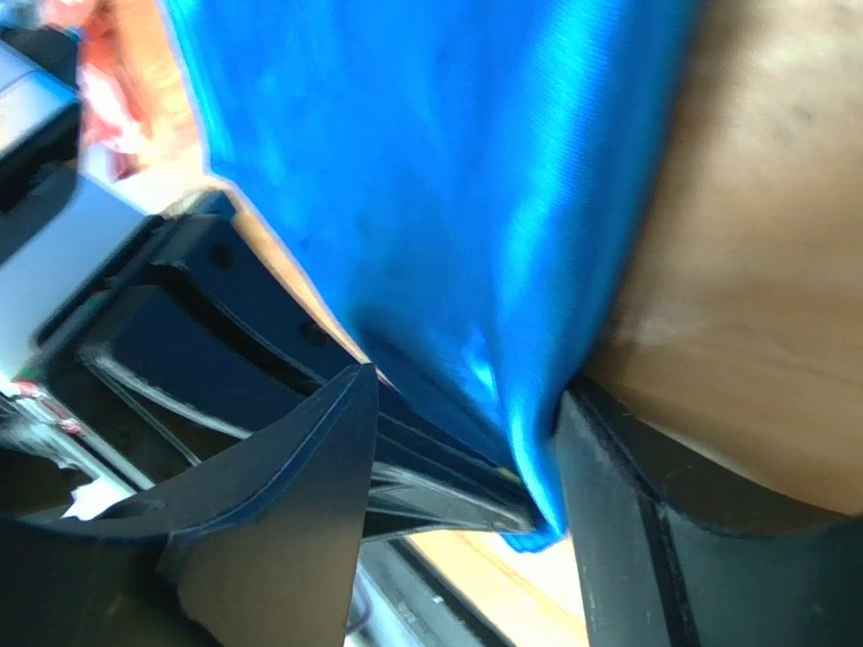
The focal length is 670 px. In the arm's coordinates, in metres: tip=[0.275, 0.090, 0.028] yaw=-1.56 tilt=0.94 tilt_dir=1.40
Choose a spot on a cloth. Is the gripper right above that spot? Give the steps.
Cloth: pixel (435, 69)
Going straight down, the gripper lands at: (501, 360)
Offset right in the image ≈ -0.031 m
Offset up in the image ≈ 0.056 m
Image right, in the arm's axes = (cos(yaw), sin(yaw)) = (cos(-1.56), sin(-1.56)) = (0.011, -1.000)
Image up, in the arm's axes = (-sin(yaw), cos(yaw)) = (1.000, 0.011)
Move = offset right × image right + offset up × image up = -0.031 × (0.011, -1.000) + 0.056 × (1.000, 0.011) = (0.056, 0.032) m
Goal = tip + move = (0.275, 0.090) + (0.056, 0.032) = (0.331, 0.122) m
Length of the move = √(0.056² + 0.032²) = 0.064 m
Lined up (within 0.02 m)? 0.064 ≥ 0.02, so no
